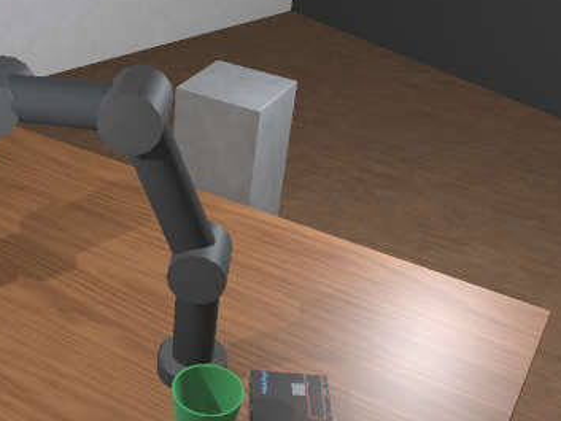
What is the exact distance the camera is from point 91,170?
1.539 meters

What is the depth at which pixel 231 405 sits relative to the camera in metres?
0.979

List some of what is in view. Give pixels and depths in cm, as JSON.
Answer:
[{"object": "cup", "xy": [205, 397], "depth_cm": 99.5}]

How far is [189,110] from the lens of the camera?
2.072 meters

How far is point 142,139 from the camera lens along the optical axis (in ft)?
2.877

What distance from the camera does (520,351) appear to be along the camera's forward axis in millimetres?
1241

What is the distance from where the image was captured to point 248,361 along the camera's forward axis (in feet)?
3.756

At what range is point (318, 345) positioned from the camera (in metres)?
1.194

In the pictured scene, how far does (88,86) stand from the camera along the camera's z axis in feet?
2.955
